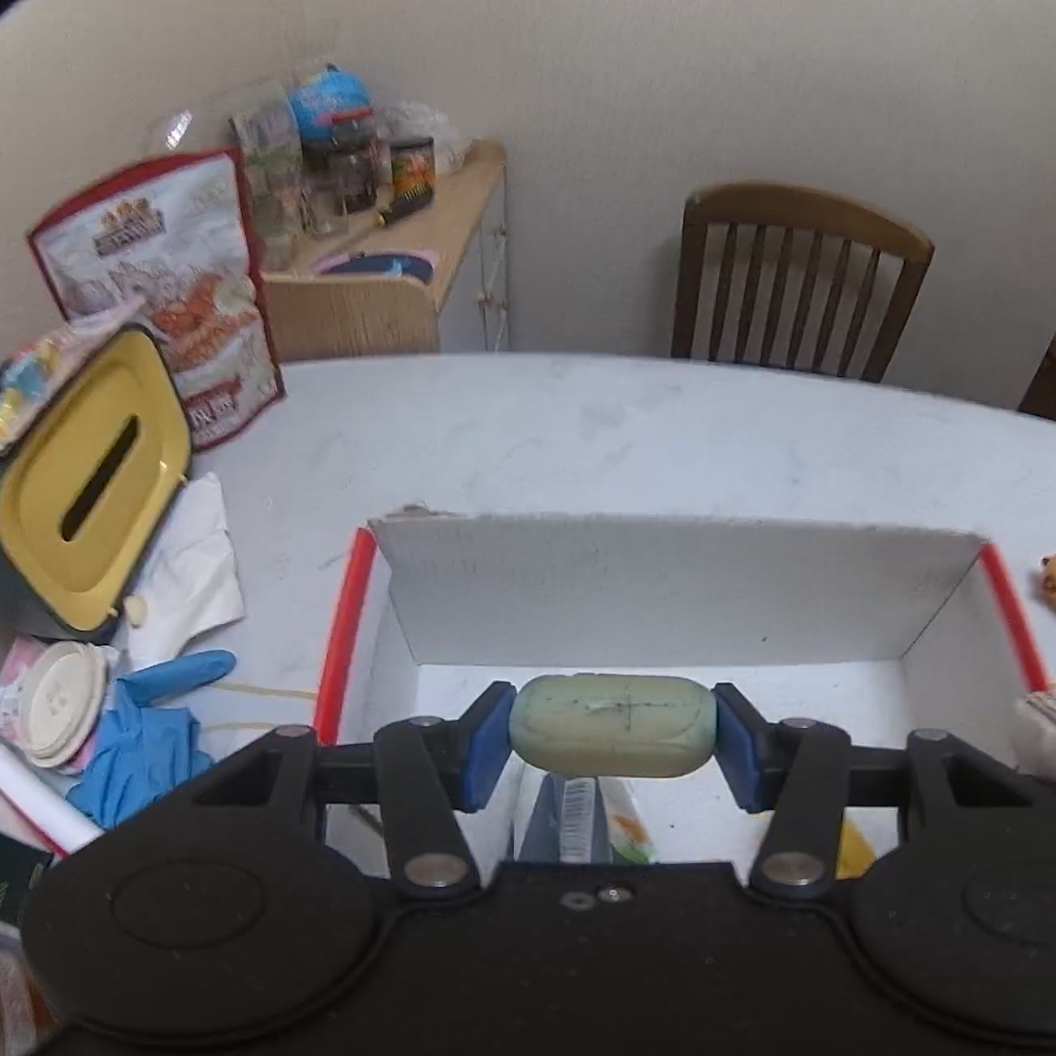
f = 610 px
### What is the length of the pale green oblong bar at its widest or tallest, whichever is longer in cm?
approx. 4.3 centimeters

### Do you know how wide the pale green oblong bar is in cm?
approx. 2.2 centimeters

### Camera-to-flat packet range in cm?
approx. 19.4 centimeters

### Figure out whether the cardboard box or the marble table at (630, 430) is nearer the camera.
the cardboard box

